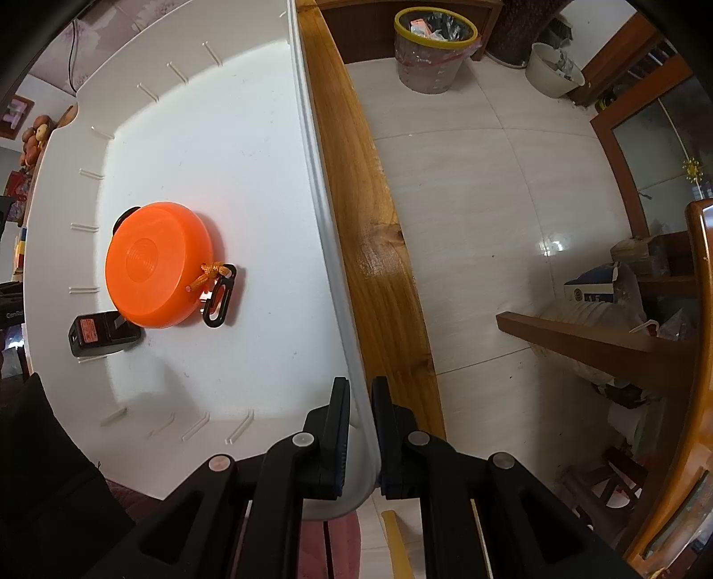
- point (x=452, y=105) observed depth: 0.751 m.
- closer to camera (point (x=399, y=505) vs point (x=389, y=481)): Point (x=389, y=481).
- nearest pick (point (x=266, y=255), point (x=487, y=139)): Point (x=266, y=255).
- Euclidean distance point (x=399, y=505) to point (x=266, y=255): 1.096 m.
- which farther point (x=219, y=355) vs point (x=454, y=393): Point (x=454, y=393).
